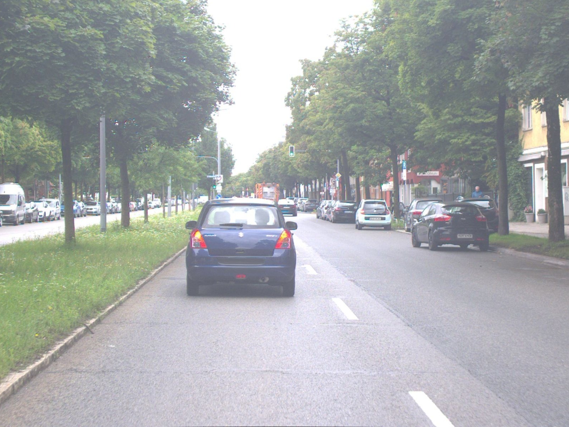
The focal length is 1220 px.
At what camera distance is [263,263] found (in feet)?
57.7

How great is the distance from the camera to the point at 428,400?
914 cm

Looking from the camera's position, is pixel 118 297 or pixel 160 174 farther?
pixel 160 174

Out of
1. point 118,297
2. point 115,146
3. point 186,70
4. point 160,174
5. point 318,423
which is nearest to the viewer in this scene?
point 318,423

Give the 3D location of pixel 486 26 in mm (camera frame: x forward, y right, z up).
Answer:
(30805, 5093, 4691)

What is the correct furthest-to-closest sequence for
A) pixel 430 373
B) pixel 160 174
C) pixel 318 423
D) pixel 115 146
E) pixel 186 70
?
1. pixel 160 174
2. pixel 115 146
3. pixel 186 70
4. pixel 430 373
5. pixel 318 423

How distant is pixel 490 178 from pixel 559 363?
216 ft

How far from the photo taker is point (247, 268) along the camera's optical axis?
17.6 m

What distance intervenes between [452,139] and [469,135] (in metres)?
6.99

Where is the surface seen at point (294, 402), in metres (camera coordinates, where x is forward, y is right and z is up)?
(8.99, 0.08, -1.39)

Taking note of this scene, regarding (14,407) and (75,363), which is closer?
(14,407)

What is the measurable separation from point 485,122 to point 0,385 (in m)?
55.6

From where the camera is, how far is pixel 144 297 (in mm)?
17833

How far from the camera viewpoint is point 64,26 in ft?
60.4

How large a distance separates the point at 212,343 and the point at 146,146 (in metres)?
31.2

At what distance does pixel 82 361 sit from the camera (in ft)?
36.5

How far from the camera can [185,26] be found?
26.6 m

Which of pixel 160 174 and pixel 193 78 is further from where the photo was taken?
pixel 160 174

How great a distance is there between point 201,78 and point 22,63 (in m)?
9.39

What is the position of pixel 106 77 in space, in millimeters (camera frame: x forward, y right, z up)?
(19180, -2806, 2127)

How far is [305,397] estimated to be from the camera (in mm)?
9380

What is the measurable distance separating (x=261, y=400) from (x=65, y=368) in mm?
2365

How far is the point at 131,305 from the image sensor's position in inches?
651
